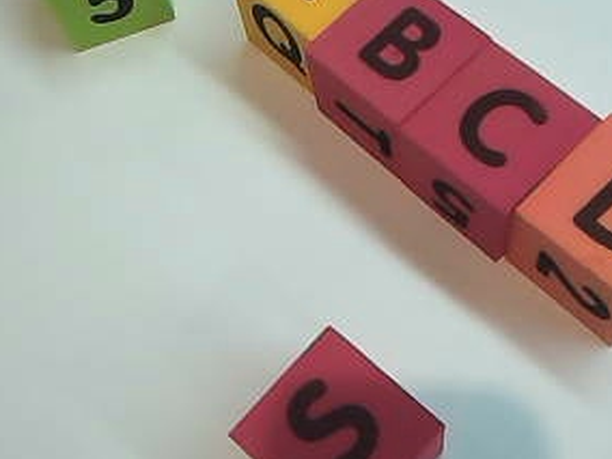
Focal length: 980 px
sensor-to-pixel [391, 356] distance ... 382 mm
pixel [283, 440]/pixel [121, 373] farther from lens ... pixel [121, 373]
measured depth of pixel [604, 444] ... 362 mm
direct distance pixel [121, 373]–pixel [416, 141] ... 149 mm
